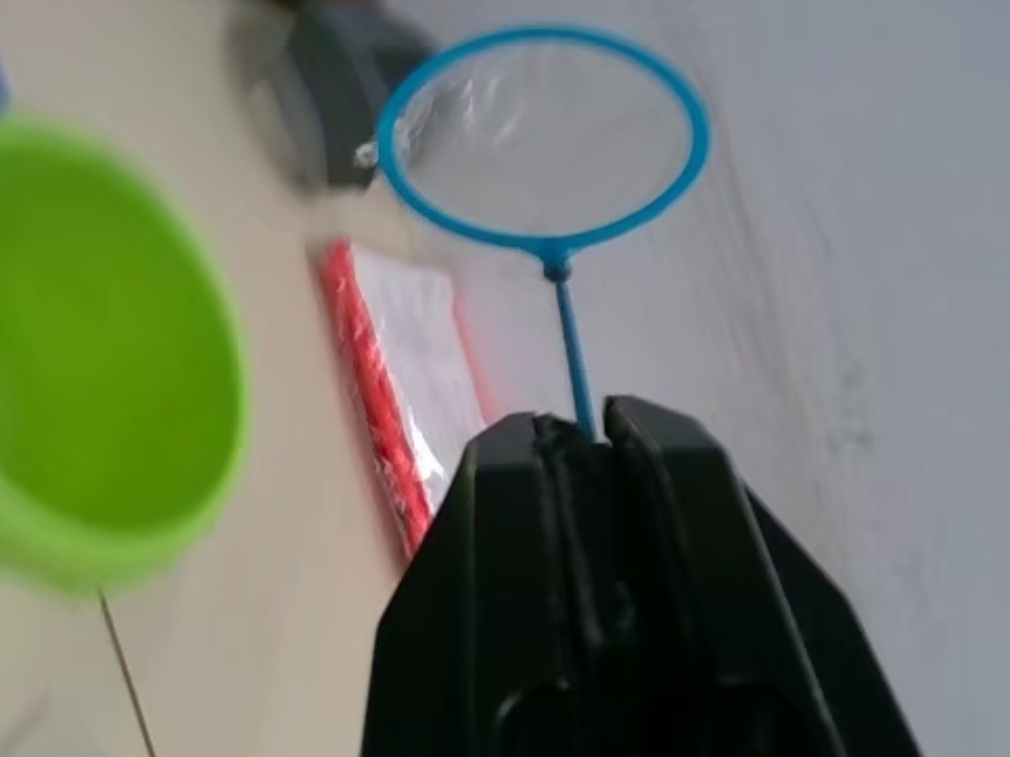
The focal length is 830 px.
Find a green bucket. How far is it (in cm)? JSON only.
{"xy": [42, 387], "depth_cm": 24.8}
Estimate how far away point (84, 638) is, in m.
0.28
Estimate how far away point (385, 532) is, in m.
0.51
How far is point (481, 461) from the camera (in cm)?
7.4
